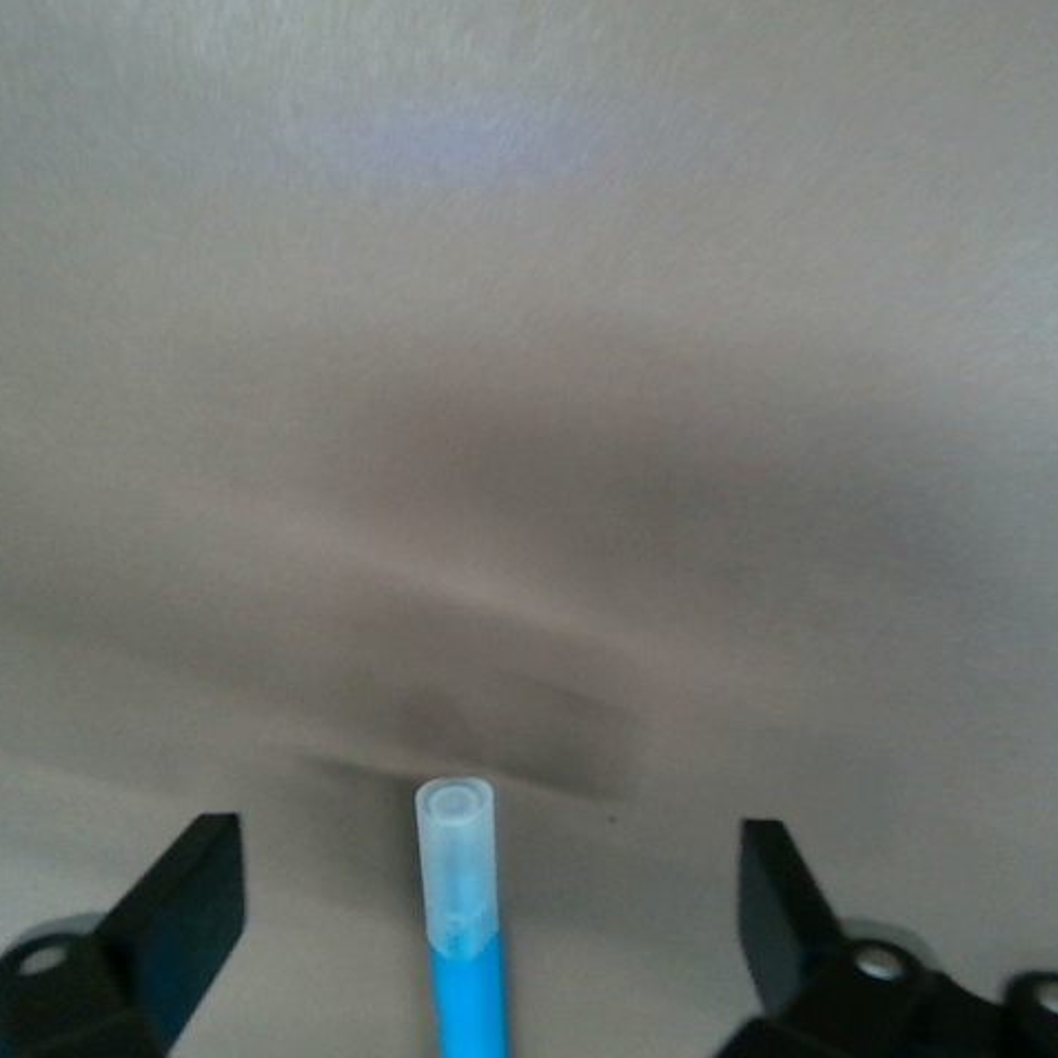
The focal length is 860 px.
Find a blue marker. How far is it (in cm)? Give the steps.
Location: (451, 804)
Edge pixels: (427, 920), (498, 916)
Size in the image = √((498 − 427)² + (920 − 916)²) = 71 px
Real size ≈ 1.5 cm
Distance = focal length × real size / size in the image = 860 × 1.5 / 71 = 18.2 cm
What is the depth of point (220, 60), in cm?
13.2
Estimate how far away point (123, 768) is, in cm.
17.4
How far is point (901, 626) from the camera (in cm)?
16.6
